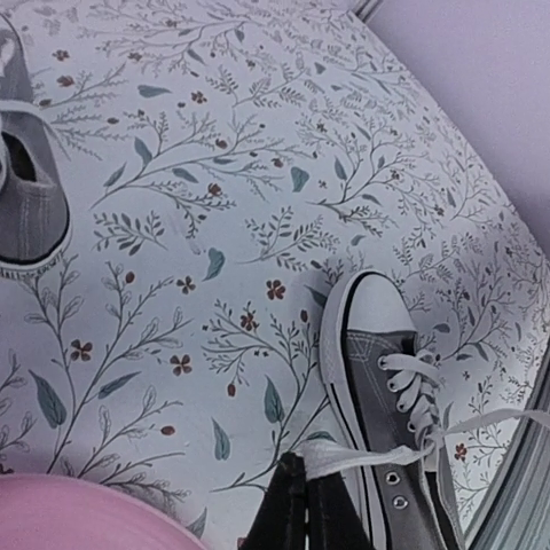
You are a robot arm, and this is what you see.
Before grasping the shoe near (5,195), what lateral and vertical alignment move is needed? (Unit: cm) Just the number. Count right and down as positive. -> [-16.1, -5.2]
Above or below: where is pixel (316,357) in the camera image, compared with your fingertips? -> Above
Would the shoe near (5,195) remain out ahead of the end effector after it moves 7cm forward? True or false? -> True
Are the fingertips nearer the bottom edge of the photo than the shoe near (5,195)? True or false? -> True
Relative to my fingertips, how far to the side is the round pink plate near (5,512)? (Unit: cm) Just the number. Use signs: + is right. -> -15.0
